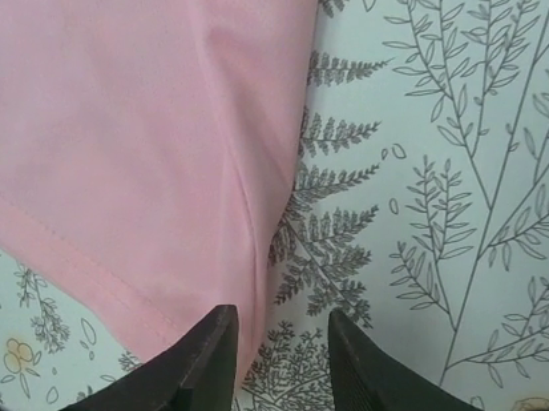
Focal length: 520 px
- Report the distance the pink t-shirt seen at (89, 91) lies ahead of the fingertips along the gripper's heading. Measure in centimeters. Leave out the unit.
= 7.8
- aim check on the pink t-shirt, tolerance 3 cm
Return a boolean.
= False
